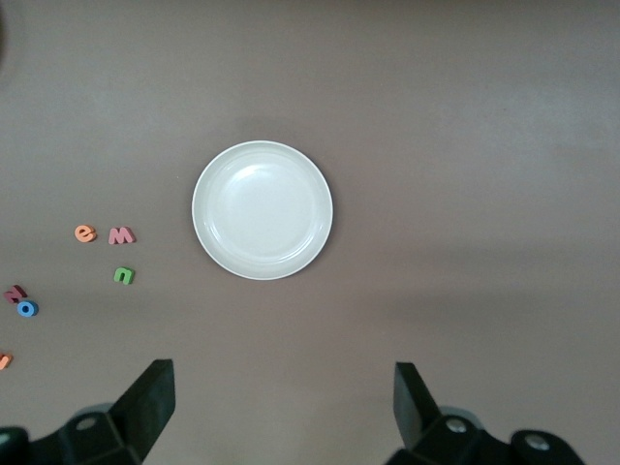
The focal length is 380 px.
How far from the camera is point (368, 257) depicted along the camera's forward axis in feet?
1.86

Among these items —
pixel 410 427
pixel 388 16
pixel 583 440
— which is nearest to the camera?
pixel 410 427

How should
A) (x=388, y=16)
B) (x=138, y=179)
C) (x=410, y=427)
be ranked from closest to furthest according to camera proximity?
(x=410, y=427), (x=388, y=16), (x=138, y=179)

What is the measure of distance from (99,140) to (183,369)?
37.2 centimetres

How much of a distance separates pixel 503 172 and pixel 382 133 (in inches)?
7.42

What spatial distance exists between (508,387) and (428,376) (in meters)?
0.13

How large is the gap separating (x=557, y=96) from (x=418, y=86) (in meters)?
0.20

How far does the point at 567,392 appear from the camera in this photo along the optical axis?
0.61m

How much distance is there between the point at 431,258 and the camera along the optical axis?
22.38 inches

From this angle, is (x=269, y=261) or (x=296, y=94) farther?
(x=269, y=261)

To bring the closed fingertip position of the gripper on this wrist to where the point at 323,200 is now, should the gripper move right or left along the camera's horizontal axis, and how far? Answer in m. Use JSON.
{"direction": "right", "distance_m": 0.026}

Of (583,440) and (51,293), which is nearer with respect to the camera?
(51,293)

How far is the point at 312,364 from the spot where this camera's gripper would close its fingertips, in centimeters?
45.9

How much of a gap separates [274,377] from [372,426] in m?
0.18

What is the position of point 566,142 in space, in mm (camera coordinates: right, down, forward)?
(369, -133, 540)

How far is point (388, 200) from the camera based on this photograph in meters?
0.55

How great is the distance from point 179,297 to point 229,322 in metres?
0.09

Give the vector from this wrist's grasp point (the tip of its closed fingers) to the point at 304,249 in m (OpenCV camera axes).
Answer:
(-0.001, -0.037, 0.390)

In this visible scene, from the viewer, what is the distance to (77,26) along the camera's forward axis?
0.51 meters

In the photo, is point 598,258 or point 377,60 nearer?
point 377,60

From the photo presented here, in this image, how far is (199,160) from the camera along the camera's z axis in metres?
0.54

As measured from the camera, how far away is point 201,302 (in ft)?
1.90

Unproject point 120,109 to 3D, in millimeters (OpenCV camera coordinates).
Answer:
(-273, -176, 528)

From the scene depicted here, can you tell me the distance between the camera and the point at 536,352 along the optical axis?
0.59 m

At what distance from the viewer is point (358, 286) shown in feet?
1.89

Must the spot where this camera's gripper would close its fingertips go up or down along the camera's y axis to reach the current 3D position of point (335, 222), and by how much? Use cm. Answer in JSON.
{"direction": "up", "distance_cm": 7.7}

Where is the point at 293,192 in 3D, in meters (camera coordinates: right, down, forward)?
(-0.028, -0.061, 0.545)
